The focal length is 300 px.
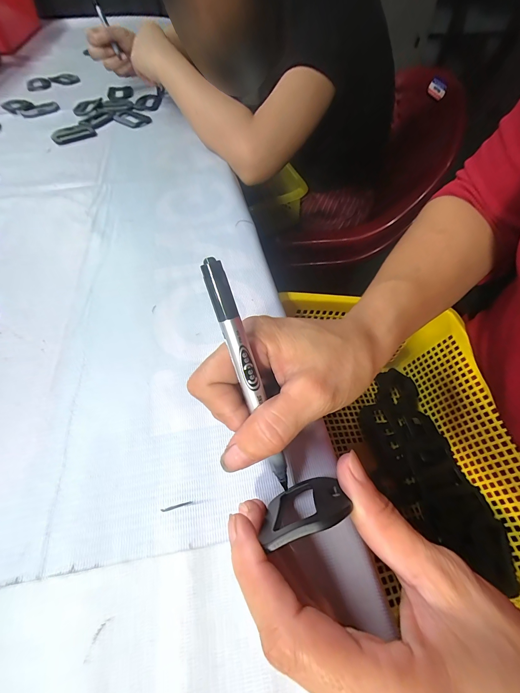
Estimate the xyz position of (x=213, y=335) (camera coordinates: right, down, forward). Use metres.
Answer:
(-0.036, -0.008, 0.239)

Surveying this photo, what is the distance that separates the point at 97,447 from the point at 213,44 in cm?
76.8

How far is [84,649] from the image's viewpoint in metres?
0.136

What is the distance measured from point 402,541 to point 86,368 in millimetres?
218

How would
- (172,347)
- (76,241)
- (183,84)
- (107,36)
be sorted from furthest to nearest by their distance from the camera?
(107,36)
(183,84)
(76,241)
(172,347)

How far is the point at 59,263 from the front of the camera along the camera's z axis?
0.942ft

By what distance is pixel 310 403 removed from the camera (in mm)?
138

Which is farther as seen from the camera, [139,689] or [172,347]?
[172,347]

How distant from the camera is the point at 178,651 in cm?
13.6

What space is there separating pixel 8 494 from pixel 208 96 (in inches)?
18.86

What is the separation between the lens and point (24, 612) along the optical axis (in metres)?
0.144

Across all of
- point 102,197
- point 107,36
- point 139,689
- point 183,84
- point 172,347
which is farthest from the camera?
point 107,36

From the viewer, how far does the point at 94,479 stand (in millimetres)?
178

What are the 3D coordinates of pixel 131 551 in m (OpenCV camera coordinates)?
(-0.067, 0.106, 0.158)

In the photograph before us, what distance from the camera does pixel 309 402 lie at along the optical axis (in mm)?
138

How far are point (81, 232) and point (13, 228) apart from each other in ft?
0.253

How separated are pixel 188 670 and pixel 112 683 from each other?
1.30 inches

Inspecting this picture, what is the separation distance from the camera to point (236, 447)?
0.142m

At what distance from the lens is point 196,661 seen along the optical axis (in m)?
0.134

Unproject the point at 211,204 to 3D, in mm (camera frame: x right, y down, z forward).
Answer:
(-55, -161, 345)

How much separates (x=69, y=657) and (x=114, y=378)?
0.143 metres

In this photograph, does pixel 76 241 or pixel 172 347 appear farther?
pixel 76 241

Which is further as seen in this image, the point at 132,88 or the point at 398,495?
the point at 132,88
